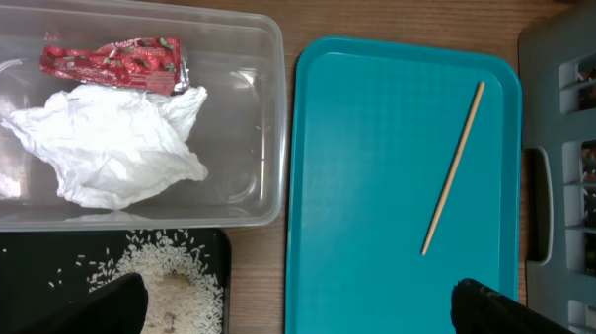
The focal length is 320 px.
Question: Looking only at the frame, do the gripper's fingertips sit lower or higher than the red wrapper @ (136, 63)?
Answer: Lower

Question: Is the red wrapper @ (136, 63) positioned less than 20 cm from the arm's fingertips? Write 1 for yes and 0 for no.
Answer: 0

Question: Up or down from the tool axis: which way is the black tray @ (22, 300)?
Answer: Down

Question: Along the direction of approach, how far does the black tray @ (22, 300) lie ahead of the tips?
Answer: Approx. 6.7 in

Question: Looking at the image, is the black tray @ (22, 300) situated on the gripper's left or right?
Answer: Left

